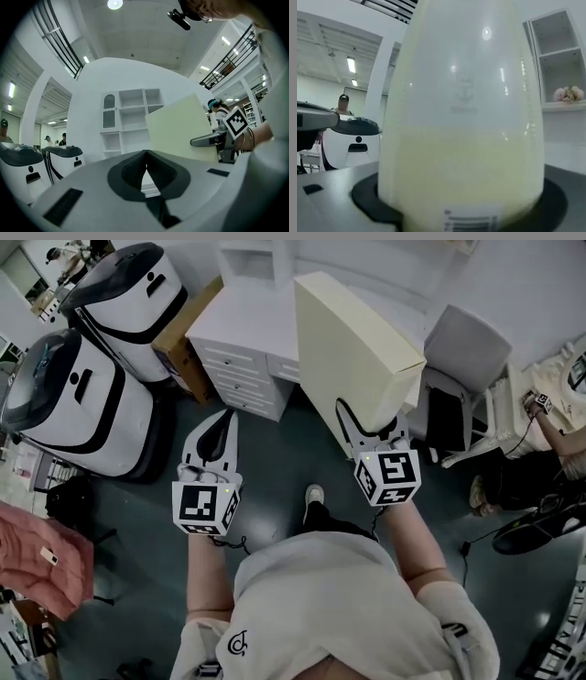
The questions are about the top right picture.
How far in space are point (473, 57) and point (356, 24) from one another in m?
2.358

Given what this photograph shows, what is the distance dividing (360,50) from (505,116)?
3.345 meters

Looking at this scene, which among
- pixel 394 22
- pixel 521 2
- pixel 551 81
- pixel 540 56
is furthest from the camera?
pixel 394 22

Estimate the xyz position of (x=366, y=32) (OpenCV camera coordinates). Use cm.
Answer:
(-126.2, -129.6, 155.0)

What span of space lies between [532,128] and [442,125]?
0.053 metres

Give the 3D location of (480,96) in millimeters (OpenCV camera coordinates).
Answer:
(22, -10, 65)

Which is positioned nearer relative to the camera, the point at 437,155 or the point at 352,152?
the point at 437,155

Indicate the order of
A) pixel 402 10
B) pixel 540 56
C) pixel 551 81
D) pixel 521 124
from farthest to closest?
pixel 402 10 → pixel 551 81 → pixel 540 56 → pixel 521 124

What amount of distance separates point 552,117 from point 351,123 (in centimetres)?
151.4

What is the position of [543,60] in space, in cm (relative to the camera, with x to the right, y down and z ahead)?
(62.5, -32.4, 55.0)

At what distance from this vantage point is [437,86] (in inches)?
2.75

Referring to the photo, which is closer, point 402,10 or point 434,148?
point 434,148

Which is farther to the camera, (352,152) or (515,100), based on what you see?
(352,152)

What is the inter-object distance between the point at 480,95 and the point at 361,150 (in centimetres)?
113.9

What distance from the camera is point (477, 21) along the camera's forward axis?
71 millimetres

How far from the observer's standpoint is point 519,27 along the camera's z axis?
68 millimetres

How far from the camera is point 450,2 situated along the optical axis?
7.5 cm

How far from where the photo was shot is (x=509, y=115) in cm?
6.2

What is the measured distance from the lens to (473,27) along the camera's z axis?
0.071m

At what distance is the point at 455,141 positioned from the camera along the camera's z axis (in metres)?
0.064

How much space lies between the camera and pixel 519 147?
0.060 meters

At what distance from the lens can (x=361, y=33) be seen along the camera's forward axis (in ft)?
5.220

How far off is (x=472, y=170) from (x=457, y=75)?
0.176ft
